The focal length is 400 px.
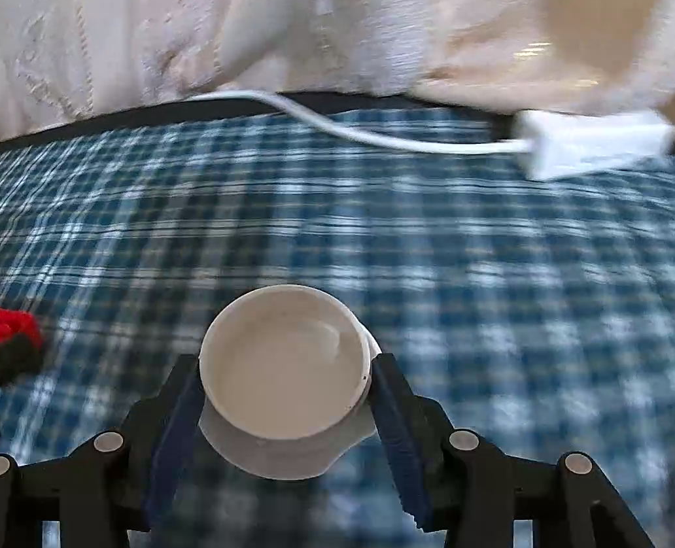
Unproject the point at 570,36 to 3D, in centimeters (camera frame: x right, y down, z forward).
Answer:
(19.0, -18.0, 23.8)

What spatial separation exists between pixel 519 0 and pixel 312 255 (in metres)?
0.283

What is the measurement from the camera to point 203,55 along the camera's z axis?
302mm

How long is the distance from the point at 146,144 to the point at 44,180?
106 millimetres

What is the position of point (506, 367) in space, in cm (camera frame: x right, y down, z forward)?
(8.1, 4.4, 17.7)

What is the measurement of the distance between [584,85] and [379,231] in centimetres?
18.5

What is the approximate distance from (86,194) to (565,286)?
340 millimetres

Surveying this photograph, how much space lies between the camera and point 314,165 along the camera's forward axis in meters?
0.278

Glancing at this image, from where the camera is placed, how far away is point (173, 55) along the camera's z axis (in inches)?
11.93

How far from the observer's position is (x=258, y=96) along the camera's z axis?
0.338 metres

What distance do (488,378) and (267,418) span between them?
0.367 ft

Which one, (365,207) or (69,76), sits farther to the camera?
(69,76)

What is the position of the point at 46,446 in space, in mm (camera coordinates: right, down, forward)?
(-138, 87, 146)

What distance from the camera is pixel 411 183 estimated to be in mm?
264

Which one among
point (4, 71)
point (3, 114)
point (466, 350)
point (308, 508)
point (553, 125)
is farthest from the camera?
point (3, 114)

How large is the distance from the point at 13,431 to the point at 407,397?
0.197 meters

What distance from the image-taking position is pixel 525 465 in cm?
7.3

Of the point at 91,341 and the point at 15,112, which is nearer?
the point at 91,341

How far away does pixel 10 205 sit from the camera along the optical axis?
26.9 cm

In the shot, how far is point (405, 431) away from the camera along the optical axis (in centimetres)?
8.2

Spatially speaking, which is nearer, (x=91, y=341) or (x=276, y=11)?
(x=91, y=341)

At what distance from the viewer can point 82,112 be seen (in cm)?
35.3

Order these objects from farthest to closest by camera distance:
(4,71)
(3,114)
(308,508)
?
1. (3,114)
2. (4,71)
3. (308,508)
